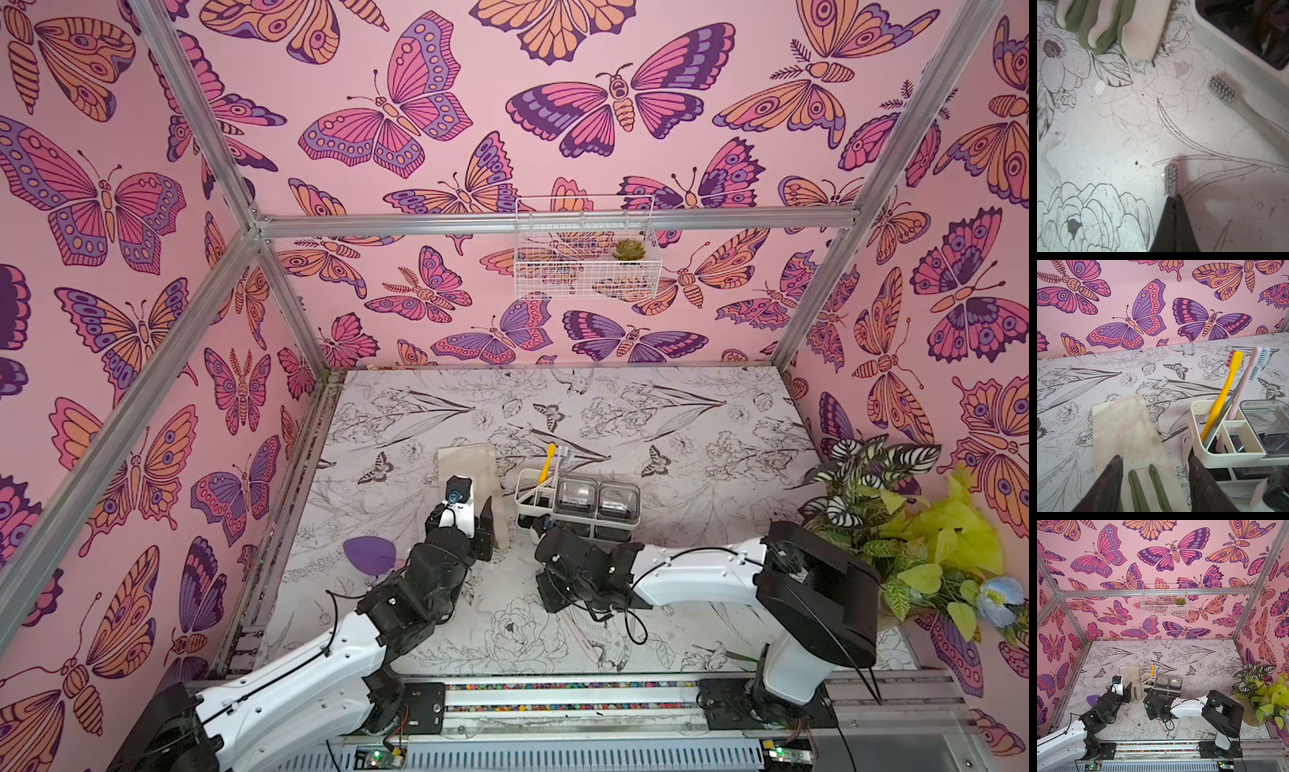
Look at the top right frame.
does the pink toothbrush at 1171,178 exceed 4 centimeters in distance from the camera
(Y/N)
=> Y
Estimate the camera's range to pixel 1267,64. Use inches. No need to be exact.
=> 3 inches
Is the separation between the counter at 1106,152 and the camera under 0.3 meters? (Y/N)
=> Y
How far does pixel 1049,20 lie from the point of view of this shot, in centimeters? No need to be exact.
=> 14 centimeters
